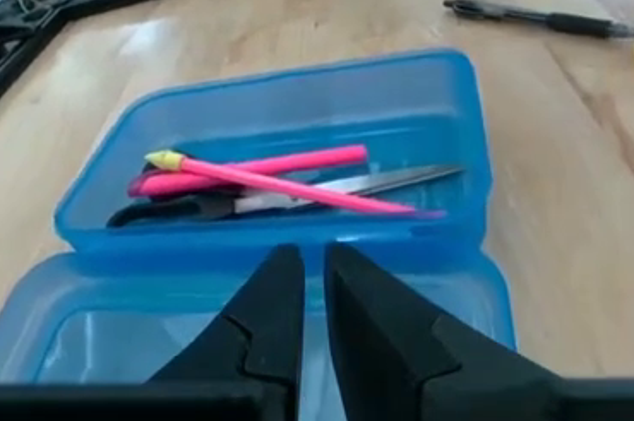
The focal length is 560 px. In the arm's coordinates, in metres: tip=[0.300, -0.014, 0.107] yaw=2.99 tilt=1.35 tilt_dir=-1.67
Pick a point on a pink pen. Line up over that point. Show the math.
Pink pen: at (259, 168)
Going straight down, the gripper lands: below the image
Error right in the image ≈ -0.031 m
Error up in the image ≈ 0.177 m
Image right, in the arm's axes = (cos(yaw), sin(yaw)) = (cos(2.99), sin(2.99)) = (-0.989, 0.151)
Image up, in the arm's axes = (-sin(yaw), cos(yaw)) = (-0.151, -0.989)
Move = error right * image right + error up * image up = -0.031 * (-0.989, 0.151) + 0.177 * (-0.151, -0.989) = (0.004, -0.180) m
Target = tip + move = (0.300, -0.014) + (0.004, -0.180) = (0.304, -0.194) m
Length of the move = sqrt(0.004^2 + (-0.180)^2) = 0.180 m
Lined up before the move (within 0.02 m)? 0.180 >= 0.02, so no
